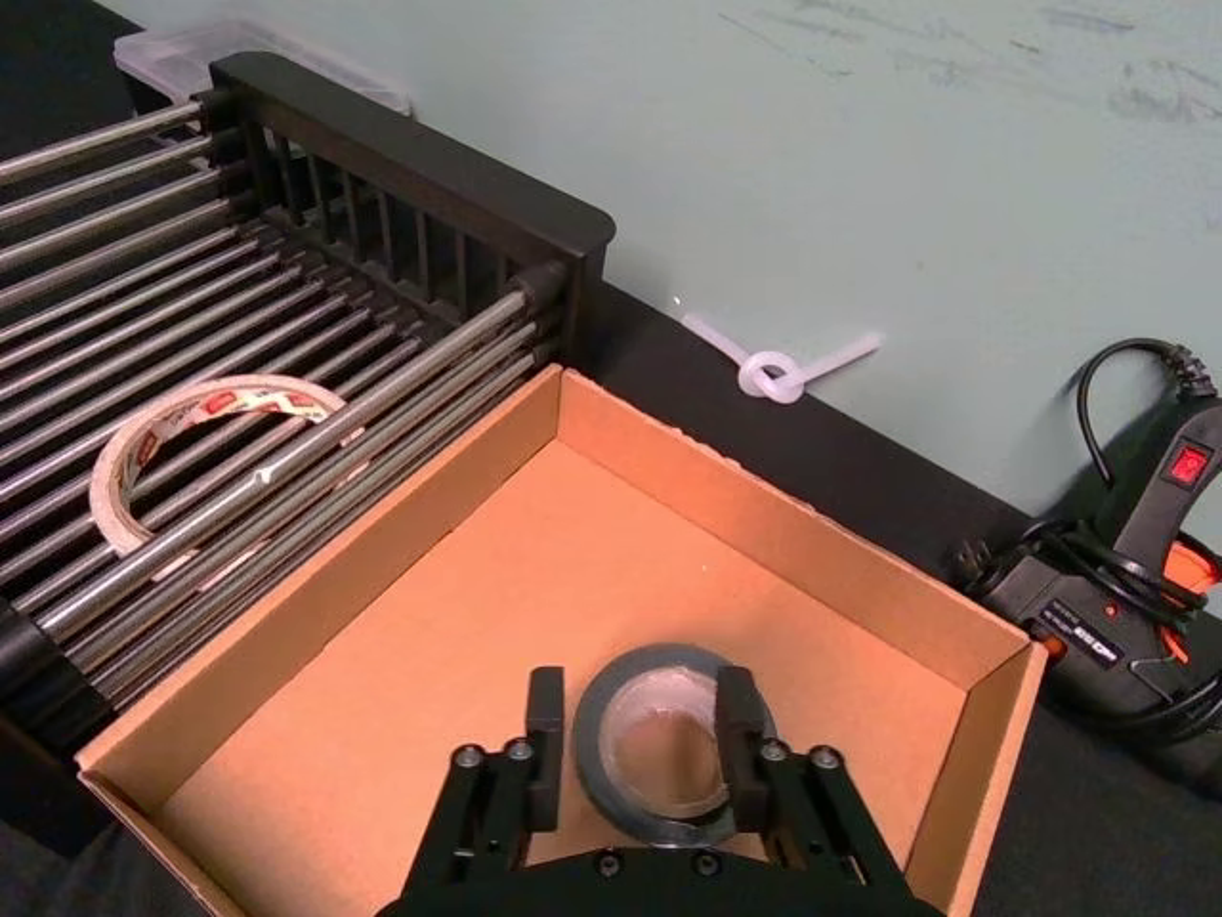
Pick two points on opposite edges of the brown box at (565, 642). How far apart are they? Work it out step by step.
Physical size ≈ 24.8 cm
Edge pixels: (212, 642), (1030, 642)
Size in pixels = 1030 - 212 = 818 px
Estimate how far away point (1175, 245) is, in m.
0.235
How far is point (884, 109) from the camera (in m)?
0.266
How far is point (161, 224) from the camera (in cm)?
34.8
